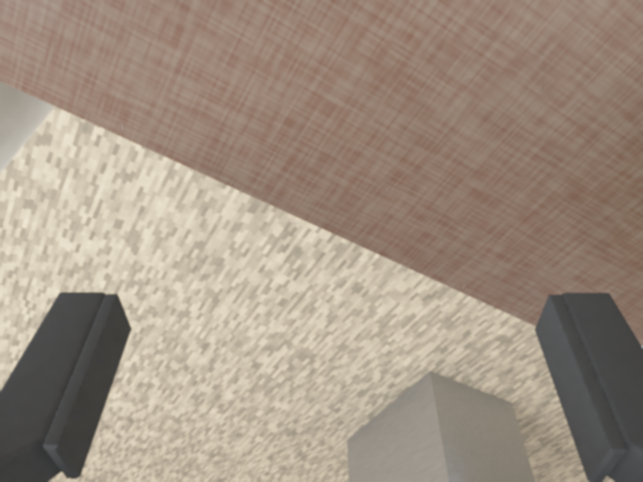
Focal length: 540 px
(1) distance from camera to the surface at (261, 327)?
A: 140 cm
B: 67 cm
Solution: A
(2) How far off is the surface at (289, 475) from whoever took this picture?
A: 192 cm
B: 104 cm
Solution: A
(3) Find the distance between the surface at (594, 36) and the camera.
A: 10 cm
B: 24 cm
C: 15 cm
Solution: B
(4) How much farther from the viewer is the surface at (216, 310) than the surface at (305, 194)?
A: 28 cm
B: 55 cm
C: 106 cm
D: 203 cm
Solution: C
